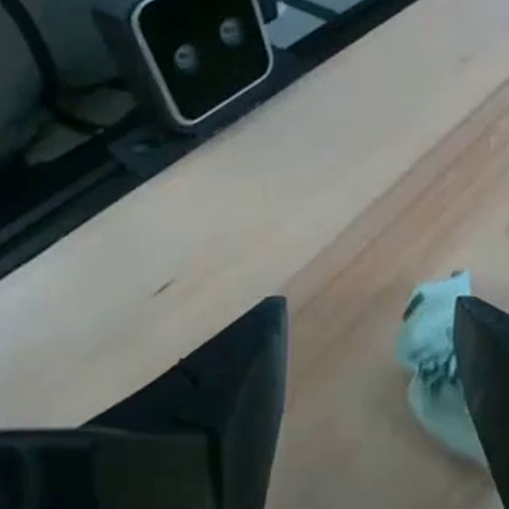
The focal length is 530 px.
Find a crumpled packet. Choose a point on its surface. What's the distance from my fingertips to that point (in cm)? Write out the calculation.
Where the fingertips would meet: at (382, 325), depth ≈ 10.9 cm
Crumpled packet: at (435, 357), depth ≈ 11.7 cm
Forward = object depth - fingertip depth = 11.7 - 10.9 = 0.8 cm
Right of the fingertips ≈ 1.2 cm
Down from the fingertips ≈ 0.9 cm
Distance = √(forward² + right² + down²) = √(0.8² + 1.2² + 0.9²) = 1.7 cm
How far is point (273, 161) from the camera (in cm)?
17.7
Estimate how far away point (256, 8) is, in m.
0.175
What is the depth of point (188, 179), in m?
0.177
